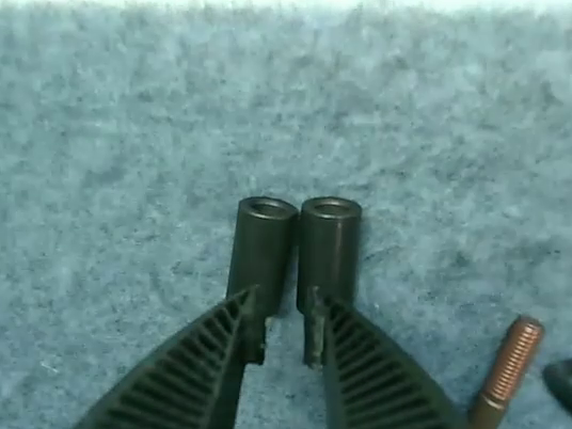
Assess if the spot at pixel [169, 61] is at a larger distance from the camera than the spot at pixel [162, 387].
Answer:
yes
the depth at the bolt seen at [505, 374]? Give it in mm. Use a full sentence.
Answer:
The bolt seen at [505, 374] lies at roughly 150 millimeters from the camera.
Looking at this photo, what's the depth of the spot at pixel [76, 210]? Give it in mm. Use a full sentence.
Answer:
In this image, the depth of the spot at pixel [76, 210] is roughly 161 millimeters.
